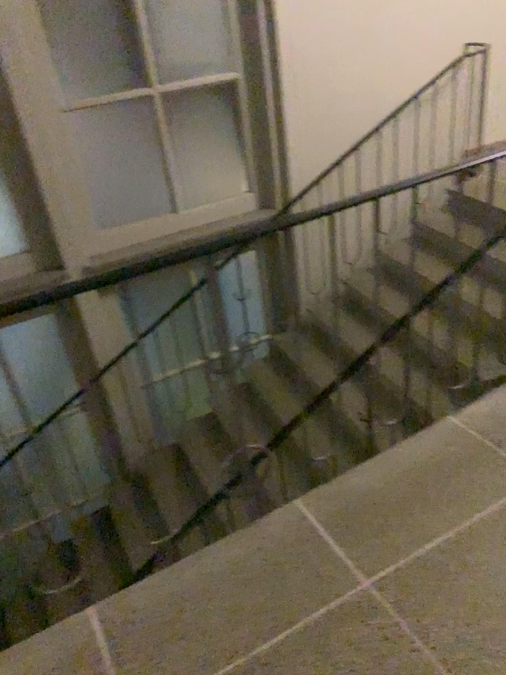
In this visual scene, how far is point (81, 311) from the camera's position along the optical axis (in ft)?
13.4

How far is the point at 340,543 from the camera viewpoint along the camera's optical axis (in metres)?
1.64

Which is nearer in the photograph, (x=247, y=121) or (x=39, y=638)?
(x=39, y=638)

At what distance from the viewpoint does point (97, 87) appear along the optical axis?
3.62 meters

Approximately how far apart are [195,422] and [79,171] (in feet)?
6.44

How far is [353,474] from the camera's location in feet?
6.18

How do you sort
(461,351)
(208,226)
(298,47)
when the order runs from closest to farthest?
(461,351)
(298,47)
(208,226)

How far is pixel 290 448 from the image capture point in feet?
8.98

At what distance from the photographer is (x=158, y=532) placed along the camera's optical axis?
150 inches

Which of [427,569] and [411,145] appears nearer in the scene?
[427,569]

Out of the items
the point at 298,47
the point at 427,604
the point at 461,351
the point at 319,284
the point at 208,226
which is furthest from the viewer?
the point at 319,284

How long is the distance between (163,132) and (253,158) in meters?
0.69

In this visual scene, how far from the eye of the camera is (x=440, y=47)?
436 centimetres

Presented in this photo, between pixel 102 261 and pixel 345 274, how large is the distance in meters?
1.85

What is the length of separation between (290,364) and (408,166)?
1.94 meters

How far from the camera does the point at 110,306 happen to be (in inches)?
165

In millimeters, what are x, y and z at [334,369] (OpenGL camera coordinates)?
(571, -268, -3879)

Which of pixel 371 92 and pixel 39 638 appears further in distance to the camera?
pixel 371 92

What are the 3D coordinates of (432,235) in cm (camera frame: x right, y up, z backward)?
(131, 69, -409)

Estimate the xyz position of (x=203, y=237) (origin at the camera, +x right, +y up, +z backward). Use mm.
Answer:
(-352, 669, -4055)

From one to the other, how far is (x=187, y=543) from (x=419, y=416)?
5.55 ft

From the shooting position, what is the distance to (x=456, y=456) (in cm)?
189

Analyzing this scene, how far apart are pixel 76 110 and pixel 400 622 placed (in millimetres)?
3402
